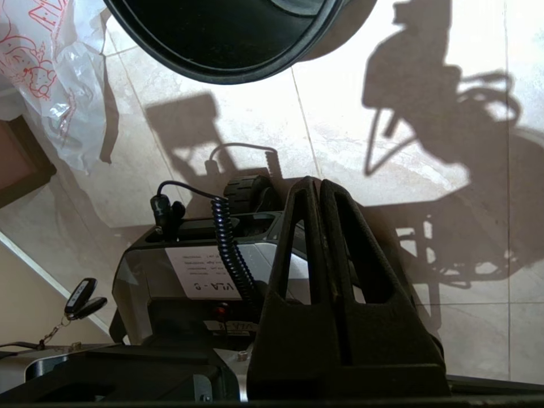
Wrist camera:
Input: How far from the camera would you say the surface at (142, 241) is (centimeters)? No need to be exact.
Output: 55 cm
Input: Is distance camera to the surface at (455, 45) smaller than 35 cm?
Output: No
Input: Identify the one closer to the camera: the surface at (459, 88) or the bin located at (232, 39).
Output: The bin located at (232, 39)
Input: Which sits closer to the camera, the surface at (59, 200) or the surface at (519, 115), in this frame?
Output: The surface at (519, 115)
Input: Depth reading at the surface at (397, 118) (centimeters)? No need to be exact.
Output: 57 cm
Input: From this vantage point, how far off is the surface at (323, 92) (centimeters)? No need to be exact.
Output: 59 cm
